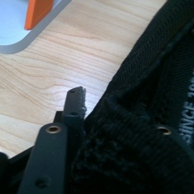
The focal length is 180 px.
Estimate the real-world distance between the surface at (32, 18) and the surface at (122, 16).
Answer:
They're about 0.103 m apart.
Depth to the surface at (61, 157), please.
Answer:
Roughly 0.060 m from the viewpoint.
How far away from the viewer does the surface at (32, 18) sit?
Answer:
Depth: 0.162 m.
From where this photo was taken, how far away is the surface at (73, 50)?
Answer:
I'd say 0.178 m.
